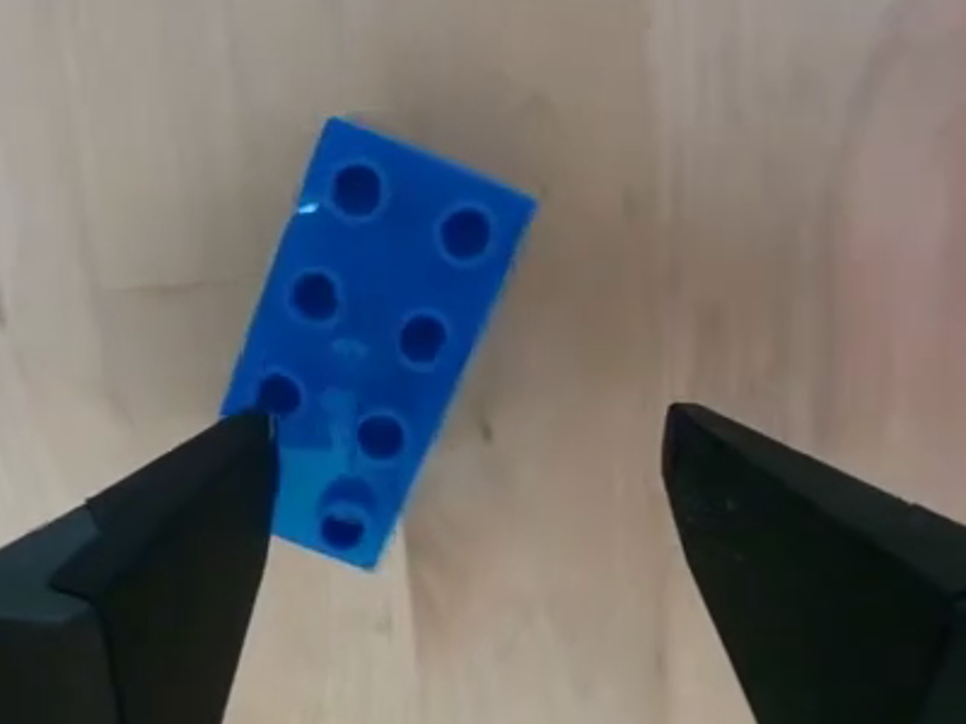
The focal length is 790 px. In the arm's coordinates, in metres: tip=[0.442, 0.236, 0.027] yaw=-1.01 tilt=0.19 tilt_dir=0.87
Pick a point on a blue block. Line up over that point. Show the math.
Blue block: at (385, 334)
Where the gripper would land: (472, 410)
Gap right in the picture ≈ -0.012 m
Gap up in the picture ≈ 0.017 m
Picture right, in the arm's axes = (cos(yaw), sin(yaw)) = (cos(-1.01), sin(-1.01)) = (0.532, -0.847)
Picture up, in the arm's axes = (-sin(yaw), cos(yaw)) = (0.847, 0.532)
Move = gap right × picture right + gap up × picture up = -0.012 × (0.532, -0.847) + 0.017 × (0.847, 0.532) = (0.008, 0.019) m
Goal = tip + move = (0.442, 0.236) + (0.008, 0.019) = (0.450, 0.255) m
Distance to move = √(0.008² + 0.019²) = 0.021 m
Lined up to begin with (within 0.02 m)? 0.021 ≥ 0.02, so no
